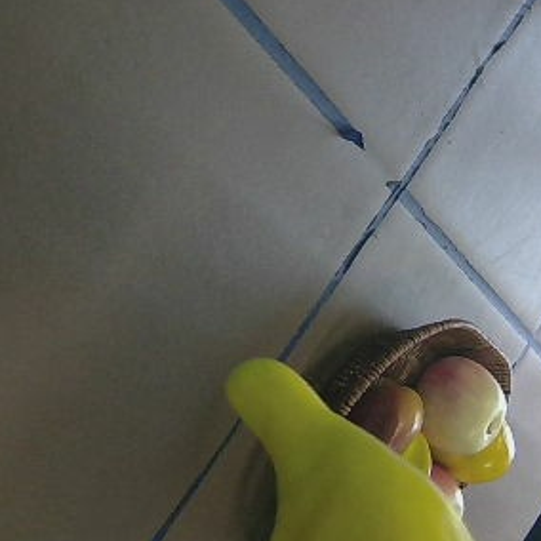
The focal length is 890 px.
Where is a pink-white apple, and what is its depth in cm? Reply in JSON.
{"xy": [461, 391], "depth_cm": 75.5}
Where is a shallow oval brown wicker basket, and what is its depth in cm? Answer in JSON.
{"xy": [400, 353], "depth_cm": 67.3}
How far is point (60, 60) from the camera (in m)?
0.416
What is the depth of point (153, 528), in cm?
61.8
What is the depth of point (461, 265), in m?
0.787
